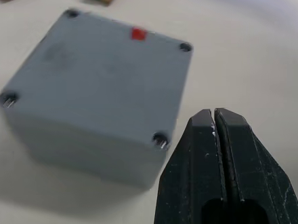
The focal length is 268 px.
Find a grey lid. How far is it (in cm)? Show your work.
Position in the image: (107, 63)
Opposite edges: (29, 57), (181, 95)
Apparent span = √((181 − 29)² + (95 − 57)²) = 157 px
Physical span ≈ 7.0 cm
Depth = focal length × physical span ÷ apparent span = 268 × 7.0 ÷ 157 = 11.9 cm
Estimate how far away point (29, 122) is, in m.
0.107
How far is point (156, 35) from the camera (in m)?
0.147
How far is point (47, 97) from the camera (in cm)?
10.8
